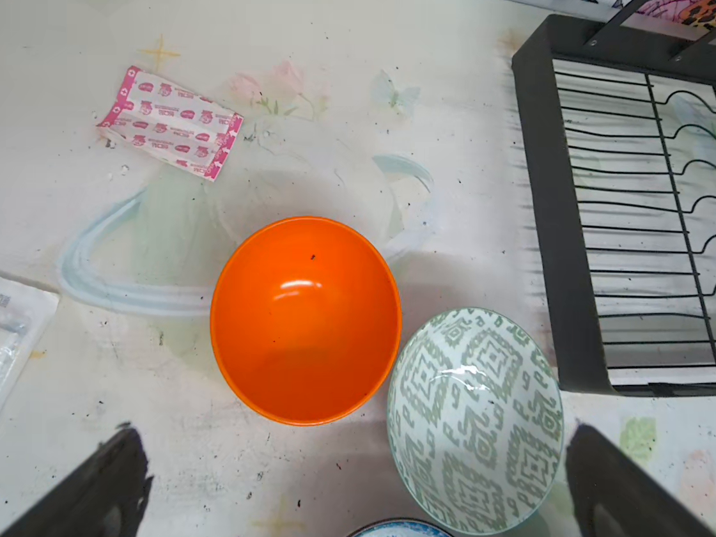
Which edge of the photo, right or left, is the grey-green bowl @ [474, 417] nearer to?
A) right B) left

A)

Would someone who claims the pink packet @ [171, 122] lies right of the image centre be mistaken?
A) yes B) no

A)

